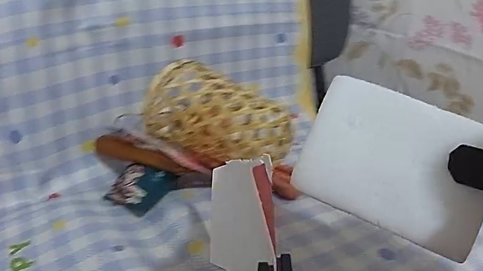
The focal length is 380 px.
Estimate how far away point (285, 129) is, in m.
0.333
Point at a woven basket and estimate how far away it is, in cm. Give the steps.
Location: (199, 110)
Edges: (204, 155), (234, 82)
Size in pixels = sqrt((234 - 204)^2 + (155 - 82)^2) = 79 px
Actual size: about 7.4 cm
Distance from the camera = focal length * actual size / size in pixels = 380 * 7.4 / 79 = 35.6 cm
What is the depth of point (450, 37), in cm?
57.7
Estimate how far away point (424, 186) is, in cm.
18.2
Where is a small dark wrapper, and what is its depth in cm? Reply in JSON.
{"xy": [141, 187], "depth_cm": 33.3}
